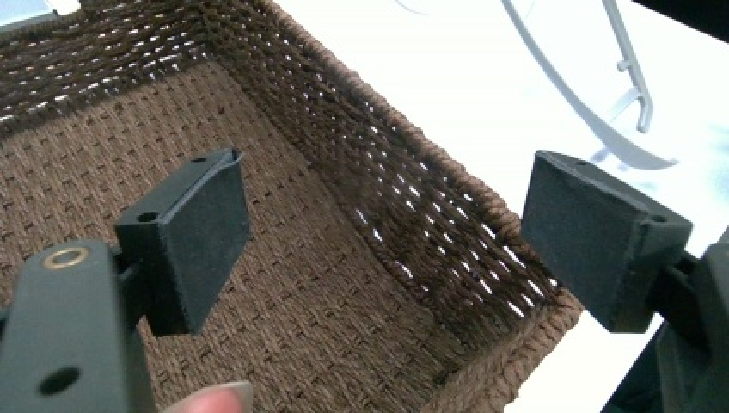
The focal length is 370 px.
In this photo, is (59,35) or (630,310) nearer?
(630,310)

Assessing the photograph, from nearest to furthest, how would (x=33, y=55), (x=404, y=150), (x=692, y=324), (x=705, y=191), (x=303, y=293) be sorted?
(x=692, y=324) → (x=404, y=150) → (x=303, y=293) → (x=33, y=55) → (x=705, y=191)

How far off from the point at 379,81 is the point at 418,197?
0.222 metres

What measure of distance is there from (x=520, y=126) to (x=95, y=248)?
14.35 inches

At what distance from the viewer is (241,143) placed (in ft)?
1.023

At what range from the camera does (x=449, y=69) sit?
402mm

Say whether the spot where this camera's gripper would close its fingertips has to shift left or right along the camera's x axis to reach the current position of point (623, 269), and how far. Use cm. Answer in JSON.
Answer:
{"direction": "right", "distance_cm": 4.6}

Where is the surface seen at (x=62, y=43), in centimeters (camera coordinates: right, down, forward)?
(-23.7, -12.8, 29.1)

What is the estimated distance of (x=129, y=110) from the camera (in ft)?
1.048

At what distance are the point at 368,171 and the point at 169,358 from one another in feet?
0.525

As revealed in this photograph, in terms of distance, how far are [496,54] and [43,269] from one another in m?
0.457

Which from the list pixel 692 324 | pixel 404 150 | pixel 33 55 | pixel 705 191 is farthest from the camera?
pixel 705 191

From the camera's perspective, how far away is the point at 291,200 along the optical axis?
28.4cm

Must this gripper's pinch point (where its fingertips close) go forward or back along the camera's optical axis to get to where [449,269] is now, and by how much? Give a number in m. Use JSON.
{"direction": "forward", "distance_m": 0.097}

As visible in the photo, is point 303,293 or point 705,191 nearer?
point 303,293

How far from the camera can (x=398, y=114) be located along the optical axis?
18.0 centimetres

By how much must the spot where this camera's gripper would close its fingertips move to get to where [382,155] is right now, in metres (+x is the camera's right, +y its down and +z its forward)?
(0.005, -0.023, 0.097)

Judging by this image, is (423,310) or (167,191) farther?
(423,310)

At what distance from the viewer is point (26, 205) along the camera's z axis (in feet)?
0.860

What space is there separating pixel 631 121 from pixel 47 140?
53.7cm

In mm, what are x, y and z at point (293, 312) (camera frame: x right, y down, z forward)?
(-46, 67, 237)

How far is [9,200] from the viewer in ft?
0.864

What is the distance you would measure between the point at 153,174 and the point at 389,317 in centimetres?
20.8

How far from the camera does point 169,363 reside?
0.702 feet

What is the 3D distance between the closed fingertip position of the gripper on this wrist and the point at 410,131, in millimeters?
76

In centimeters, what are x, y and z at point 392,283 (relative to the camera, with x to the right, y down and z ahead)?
(1.9, 5.2, 25.4)

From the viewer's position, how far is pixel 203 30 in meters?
0.352
